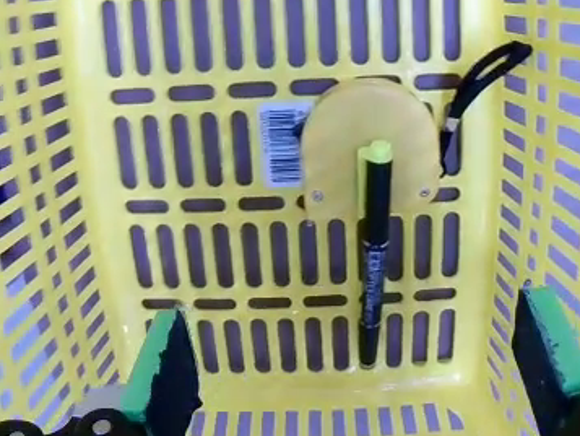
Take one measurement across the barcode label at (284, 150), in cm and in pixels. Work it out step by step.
Actual size ≈ 3.8 cm
Opposite edges: (284, 104), (284, 186)
Size in the image = 186 − 104 = 82 px
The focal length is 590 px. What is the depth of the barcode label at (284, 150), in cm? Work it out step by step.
Depth = focal length × actual size ÷ size in the image = 590 × 3.8 ÷ 82 = 27.3 cm
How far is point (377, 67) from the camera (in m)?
0.256
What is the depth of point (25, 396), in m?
0.195
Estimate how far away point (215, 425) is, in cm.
27.7
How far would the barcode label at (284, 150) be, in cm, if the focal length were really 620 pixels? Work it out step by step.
Depth = focal length × actual size ÷ size in the image = 620 × 3.8 ÷ 82 = 28.7 cm
